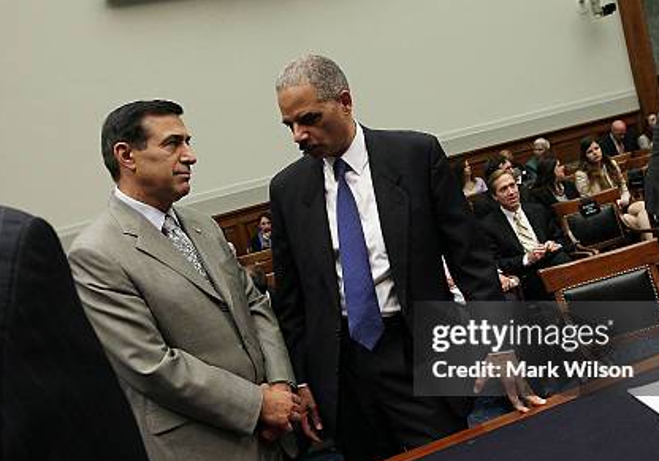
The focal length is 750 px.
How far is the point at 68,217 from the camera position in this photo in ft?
27.5

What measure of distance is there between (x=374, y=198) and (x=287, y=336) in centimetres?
50

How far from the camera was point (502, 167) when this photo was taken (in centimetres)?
510

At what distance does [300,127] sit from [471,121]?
8.03 metres

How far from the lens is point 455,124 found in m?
9.74

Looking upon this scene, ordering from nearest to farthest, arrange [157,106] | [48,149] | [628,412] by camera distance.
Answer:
[628,412] < [157,106] < [48,149]

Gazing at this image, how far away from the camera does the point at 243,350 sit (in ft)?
6.65

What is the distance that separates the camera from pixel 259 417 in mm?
1923

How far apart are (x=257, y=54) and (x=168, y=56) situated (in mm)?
1043

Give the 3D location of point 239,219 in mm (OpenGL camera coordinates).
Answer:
(-1075, 134, -8981)

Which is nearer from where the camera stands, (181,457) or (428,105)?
(181,457)

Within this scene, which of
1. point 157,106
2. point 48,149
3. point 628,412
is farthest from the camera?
point 48,149

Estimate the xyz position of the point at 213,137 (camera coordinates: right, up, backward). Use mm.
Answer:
(-1382, 1109, -8878)

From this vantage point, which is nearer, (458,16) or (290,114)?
(290,114)

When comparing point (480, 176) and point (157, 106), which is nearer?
point (157, 106)

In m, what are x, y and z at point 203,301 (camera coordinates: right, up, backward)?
(-0.33, -0.19, -1.97)

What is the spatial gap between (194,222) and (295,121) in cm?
42

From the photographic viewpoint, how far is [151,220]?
201cm

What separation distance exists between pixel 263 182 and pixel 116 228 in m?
7.14

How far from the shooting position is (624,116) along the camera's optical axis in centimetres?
1030

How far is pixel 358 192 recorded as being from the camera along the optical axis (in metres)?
2.16

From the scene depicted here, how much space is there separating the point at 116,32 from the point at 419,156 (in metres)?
7.16

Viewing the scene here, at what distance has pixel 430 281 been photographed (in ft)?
6.99
